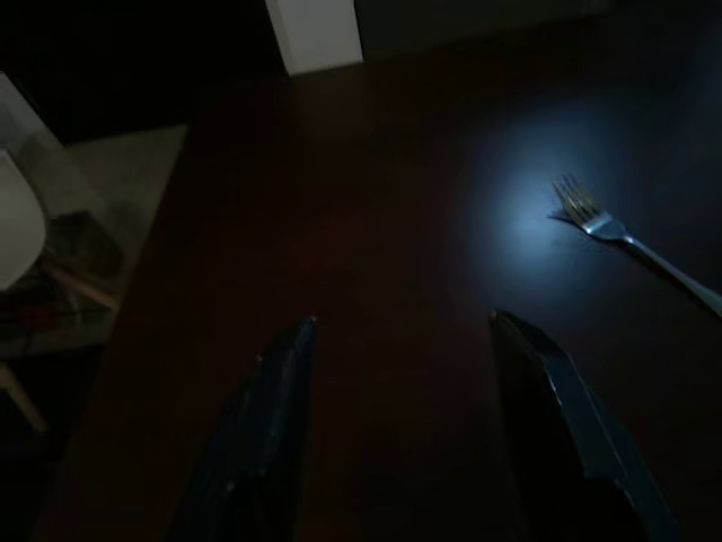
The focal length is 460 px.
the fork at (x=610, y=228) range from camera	11.3 inches
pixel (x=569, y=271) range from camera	10.6 inches
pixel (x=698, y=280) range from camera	9.9 inches
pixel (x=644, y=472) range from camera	2.6 inches
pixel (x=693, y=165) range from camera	12.3 inches
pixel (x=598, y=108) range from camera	14.8 inches
